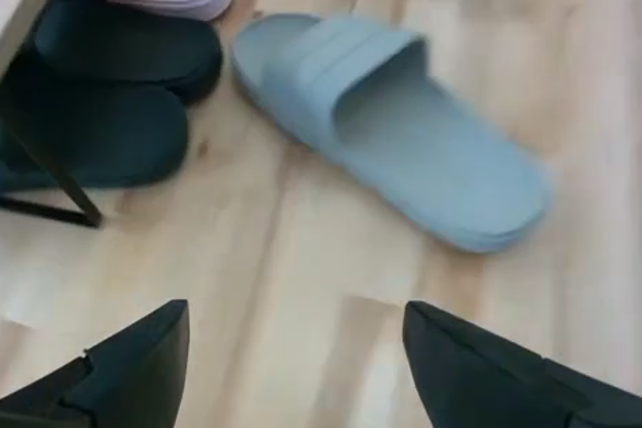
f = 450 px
### Give the along-axis distance from the fingertip plane to the black slide @ (x=107, y=43). (Unit: cm)
Ignoring sideways offset, the black slide @ (x=107, y=43) is ahead of the fingertips along the approach axis by 29.4 cm.

### The wide strap @ (x=343, y=49): nearer than 10 cm to the end effector's fingertips? Answer yes or no.
no

### Is the black slide @ (x=107, y=43) leftward or rightward of the gripper?
With the gripper as reference, the black slide @ (x=107, y=43) sits to the left.

### Tell me the up/down offset of the black slide @ (x=107, y=43) relative to the end effector's line of sight in the wrist image. (Unit: cm)
The gripper's vertical error to the black slide @ (x=107, y=43), expressed in its own frame, is 8.3 cm up.

